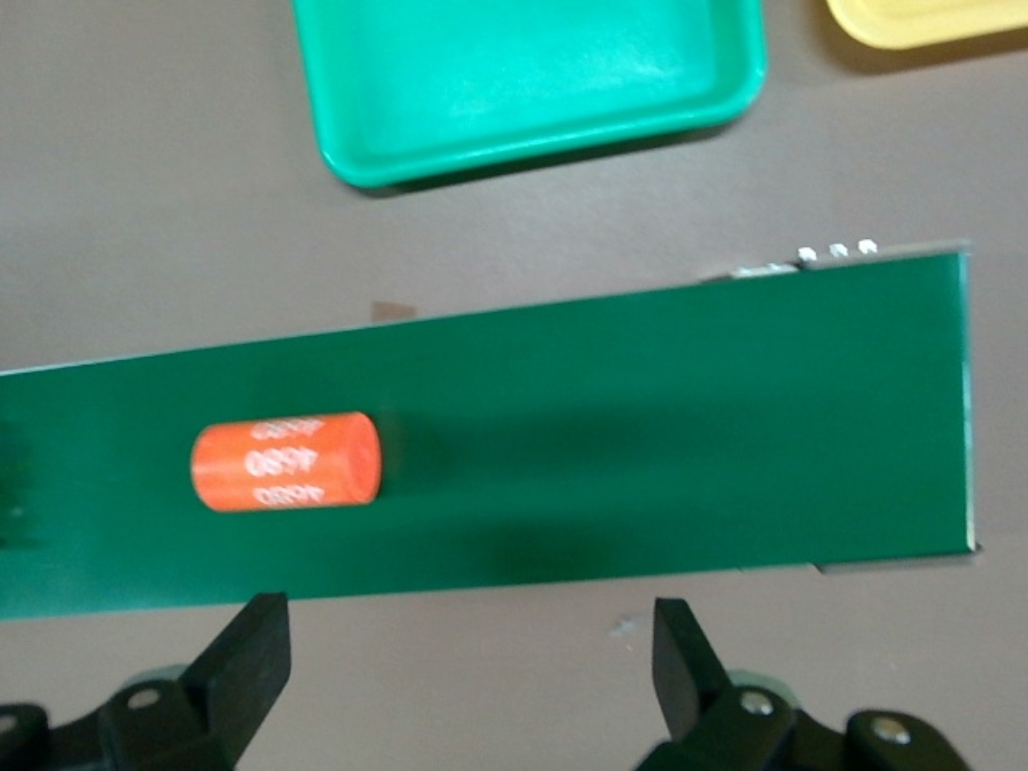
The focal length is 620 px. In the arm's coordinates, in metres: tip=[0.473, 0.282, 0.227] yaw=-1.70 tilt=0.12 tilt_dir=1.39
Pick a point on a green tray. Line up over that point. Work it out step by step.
Green tray: at (426, 87)
Where the gripper would land: (533, 467)
Offset right in the picture ≈ -0.067 m
Offset up in the picture ≈ 0.217 m
Picture right, in the arm's axes = (cos(yaw), sin(yaw)) = (cos(-1.70), sin(-1.70)) = (-0.129, -0.992)
Picture up, in the arm's axes = (-sin(yaw), cos(yaw)) = (0.992, -0.129)
Move = offset right · picture right + offset up · picture up = -0.067 · (-0.129, -0.992) + 0.217 · (0.992, -0.129) = (0.224, 0.038) m
Target = tip + move = (0.473, 0.282) + (0.224, 0.038) = (0.697, 0.320) m
Distance to move = √(0.224² + 0.038²) = 0.227 m
Lined up to begin with (within 0.02 m)? 0.227 ≥ 0.02, so no
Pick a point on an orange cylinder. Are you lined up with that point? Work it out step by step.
Orange cylinder: at (312, 461)
Where the gripper would land: (533, 467)
Offset right in the picture ≈ -0.098 m
Offset up in the picture ≈ 0.014 m
Picture right, in the arm's axes = (cos(yaw), sin(yaw)) = (cos(-1.70), sin(-1.70)) = (-0.129, -0.992)
Picture up, in the arm's axes = (-sin(yaw), cos(yaw)) = (0.992, -0.129)
Move = offset right · picture right + offset up · picture up = -0.098 · (-0.129, -0.992) + 0.014 · (0.992, -0.129) = (0.027, 0.095) m
Target = tip + move = (0.473, 0.282) + (0.027, 0.095) = (0.500, 0.377) m
Distance to move = √(0.027² + 0.095²) = 0.099 m
Lined up (within 0.02 m)? 0.099 ≥ 0.02, so no
